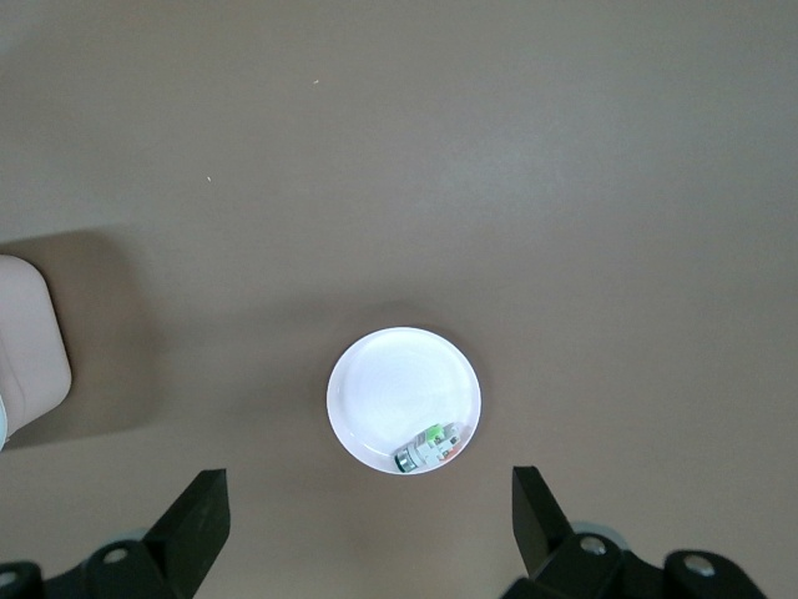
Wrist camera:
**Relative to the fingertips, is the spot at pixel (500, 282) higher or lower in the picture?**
Higher

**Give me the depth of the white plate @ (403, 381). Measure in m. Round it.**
0.59 metres

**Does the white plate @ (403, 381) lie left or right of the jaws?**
Right

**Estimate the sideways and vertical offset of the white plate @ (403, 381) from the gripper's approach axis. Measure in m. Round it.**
0.02 metres right, 0.09 metres down

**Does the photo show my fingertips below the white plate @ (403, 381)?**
Yes

